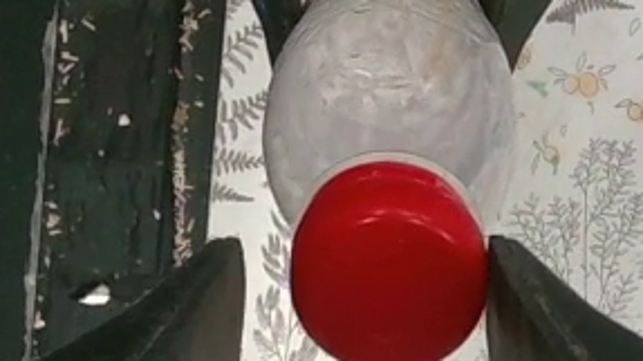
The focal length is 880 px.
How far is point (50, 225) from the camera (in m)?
0.46
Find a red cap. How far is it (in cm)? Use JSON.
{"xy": [388, 245], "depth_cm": 13.3}
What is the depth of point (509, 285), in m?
0.12
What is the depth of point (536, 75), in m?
0.47
